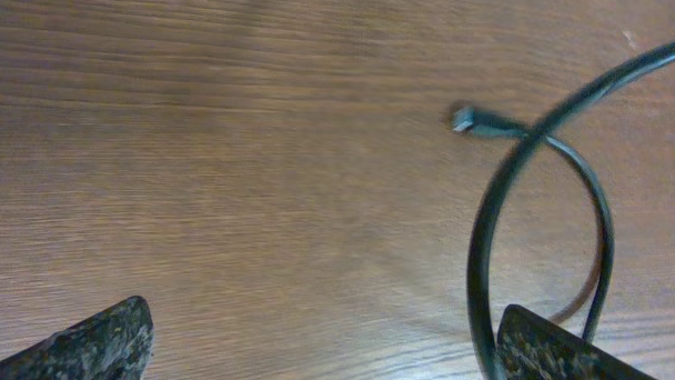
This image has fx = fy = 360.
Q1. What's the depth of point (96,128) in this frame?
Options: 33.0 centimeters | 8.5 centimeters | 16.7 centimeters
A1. 16.7 centimeters

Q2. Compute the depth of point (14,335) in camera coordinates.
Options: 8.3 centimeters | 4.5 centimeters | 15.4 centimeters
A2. 15.4 centimeters

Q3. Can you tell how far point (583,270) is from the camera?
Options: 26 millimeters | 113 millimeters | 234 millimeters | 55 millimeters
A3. 234 millimeters

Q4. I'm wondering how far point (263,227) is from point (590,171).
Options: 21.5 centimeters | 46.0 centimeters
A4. 21.5 centimeters

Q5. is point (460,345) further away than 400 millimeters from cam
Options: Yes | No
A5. No

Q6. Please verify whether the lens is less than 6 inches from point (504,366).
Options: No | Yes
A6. Yes

